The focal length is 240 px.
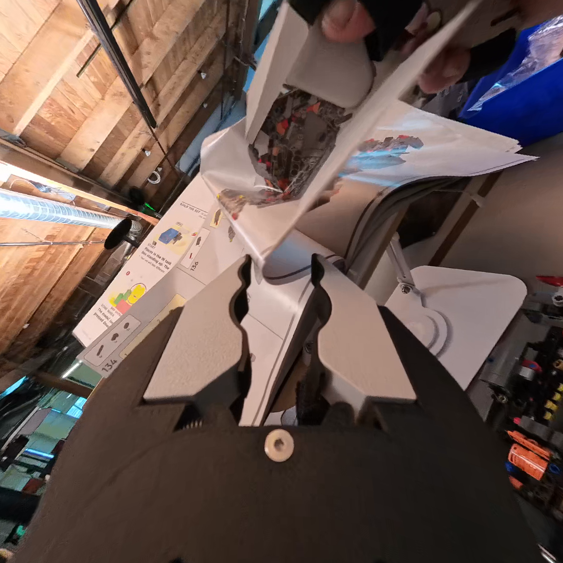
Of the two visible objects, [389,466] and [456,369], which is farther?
[456,369]

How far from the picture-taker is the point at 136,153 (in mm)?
4770

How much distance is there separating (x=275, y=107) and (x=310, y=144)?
0.101 feet

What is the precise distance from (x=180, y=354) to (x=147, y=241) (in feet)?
1.07

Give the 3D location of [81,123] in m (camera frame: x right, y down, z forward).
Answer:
(-2.902, -2.282, 3.420)

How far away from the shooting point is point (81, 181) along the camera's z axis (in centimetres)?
338.8

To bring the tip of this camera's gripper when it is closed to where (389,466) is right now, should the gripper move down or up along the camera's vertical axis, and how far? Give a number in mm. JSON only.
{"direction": "down", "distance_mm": 52}

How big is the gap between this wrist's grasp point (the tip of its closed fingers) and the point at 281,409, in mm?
145

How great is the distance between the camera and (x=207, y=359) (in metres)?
0.07

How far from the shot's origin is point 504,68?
1.308 feet

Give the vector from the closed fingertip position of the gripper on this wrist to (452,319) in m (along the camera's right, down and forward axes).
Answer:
(0.219, 0.065, 0.151)

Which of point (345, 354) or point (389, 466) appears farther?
point (345, 354)

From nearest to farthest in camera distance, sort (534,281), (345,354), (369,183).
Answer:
1. (345,354)
2. (369,183)
3. (534,281)

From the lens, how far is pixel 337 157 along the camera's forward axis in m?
0.11

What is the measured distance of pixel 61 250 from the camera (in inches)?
183.13

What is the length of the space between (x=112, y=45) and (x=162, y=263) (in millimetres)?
3679

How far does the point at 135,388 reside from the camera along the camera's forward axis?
64 mm

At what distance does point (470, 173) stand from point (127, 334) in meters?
0.37

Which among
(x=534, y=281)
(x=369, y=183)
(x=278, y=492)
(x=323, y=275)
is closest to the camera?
(x=278, y=492)

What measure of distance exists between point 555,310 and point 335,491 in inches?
11.00

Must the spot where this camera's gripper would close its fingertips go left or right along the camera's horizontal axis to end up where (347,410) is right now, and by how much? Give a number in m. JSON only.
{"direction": "right", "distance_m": 0.016}

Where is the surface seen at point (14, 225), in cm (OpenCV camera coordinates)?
(-378.5, -79.5, 334.5)

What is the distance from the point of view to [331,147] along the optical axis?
157mm

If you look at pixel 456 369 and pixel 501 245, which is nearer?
pixel 456 369

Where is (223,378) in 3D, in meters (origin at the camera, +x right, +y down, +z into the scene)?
(-0.016, 0.028, 0.067)

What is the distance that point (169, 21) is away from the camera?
138.54 inches

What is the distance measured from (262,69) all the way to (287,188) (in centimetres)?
6.8
